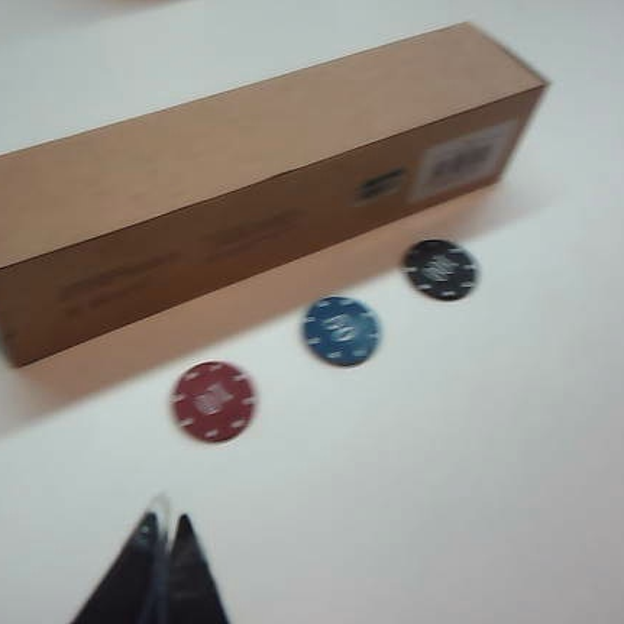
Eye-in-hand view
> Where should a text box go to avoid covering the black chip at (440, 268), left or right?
left
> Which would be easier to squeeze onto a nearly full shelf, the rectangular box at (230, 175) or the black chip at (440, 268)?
the black chip
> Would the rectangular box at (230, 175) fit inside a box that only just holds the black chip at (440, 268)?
no
